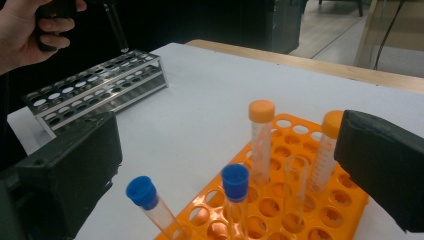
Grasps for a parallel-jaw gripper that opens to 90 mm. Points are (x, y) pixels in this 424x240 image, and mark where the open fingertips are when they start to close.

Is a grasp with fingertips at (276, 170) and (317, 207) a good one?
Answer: Yes

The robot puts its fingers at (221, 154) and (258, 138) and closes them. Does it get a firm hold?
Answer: No

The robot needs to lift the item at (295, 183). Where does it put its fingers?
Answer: [[271, 202], [312, 182]]

